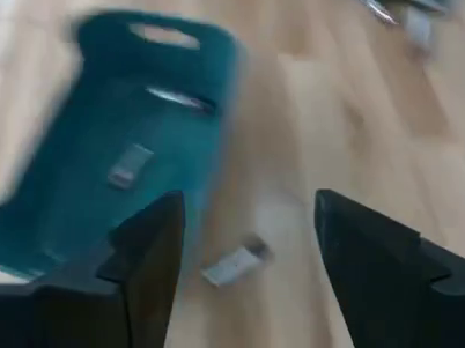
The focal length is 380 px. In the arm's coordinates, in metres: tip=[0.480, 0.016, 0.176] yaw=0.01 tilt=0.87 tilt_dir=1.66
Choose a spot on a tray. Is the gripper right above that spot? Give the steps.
Tray: pixel (86, 186)
Going straight down, the gripper lands at: (258, 296)
Error right in the picture: about -0.140 m
Error up in the picture: about 0.086 m
Picture right, in the arm's axes = (cos(yaw), sin(yaw)) = (cos(0.01), sin(0.01)) = (1.000, 0.010)
Picture up, in the arm's axes = (-sin(yaw), cos(yaw)) = (-0.010, 1.000)
Move = error right * picture right + error up * picture up = -0.140 * (1.000, 0.010) + 0.086 * (-0.010, 1.000) = (-0.141, 0.085) m
Target = tip + move = (0.480, 0.016) + (-0.141, 0.085) = (0.339, 0.101) m
Length of the move = sqrt((-0.141)^2 + 0.085^2) = 0.165 m
Lined up (within 0.02 m)? 0.165 >= 0.02, so no
